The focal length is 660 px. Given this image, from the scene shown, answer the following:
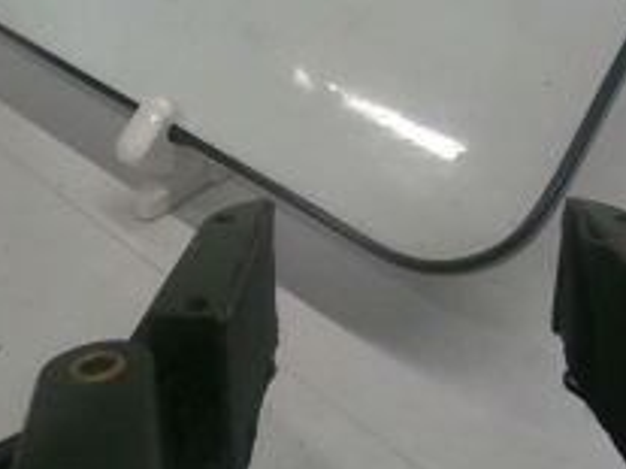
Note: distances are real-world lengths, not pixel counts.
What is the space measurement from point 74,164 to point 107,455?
0.656 ft

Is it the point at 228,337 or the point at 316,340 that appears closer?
the point at 228,337

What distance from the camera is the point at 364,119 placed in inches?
7.05

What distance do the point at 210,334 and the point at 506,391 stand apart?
0.125m

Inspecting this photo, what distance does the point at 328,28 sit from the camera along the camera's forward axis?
0.189 m

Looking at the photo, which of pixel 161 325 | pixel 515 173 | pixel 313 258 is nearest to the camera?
pixel 161 325

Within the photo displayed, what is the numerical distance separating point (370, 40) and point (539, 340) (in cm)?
9.9

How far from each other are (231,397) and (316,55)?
133 millimetres

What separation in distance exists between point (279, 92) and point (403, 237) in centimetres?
5.8

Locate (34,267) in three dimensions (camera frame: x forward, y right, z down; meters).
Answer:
(0.207, -0.084, 0.010)

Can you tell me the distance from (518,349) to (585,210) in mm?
101

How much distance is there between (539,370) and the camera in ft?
0.591

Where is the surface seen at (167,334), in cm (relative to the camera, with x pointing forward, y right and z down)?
(7.4, -1.6, 1.1)

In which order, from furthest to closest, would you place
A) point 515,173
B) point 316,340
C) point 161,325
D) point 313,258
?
point 313,258
point 316,340
point 515,173
point 161,325

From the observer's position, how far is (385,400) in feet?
0.572

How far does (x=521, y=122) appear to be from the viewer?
161 mm

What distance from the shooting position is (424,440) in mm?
167

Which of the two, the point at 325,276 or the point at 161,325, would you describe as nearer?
the point at 161,325

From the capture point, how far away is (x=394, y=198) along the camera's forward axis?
0.172m

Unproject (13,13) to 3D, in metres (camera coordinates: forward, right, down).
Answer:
(0.247, -0.110, -0.081)

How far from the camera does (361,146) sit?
0.178 metres

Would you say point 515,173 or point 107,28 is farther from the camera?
point 107,28

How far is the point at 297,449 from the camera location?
16.6cm
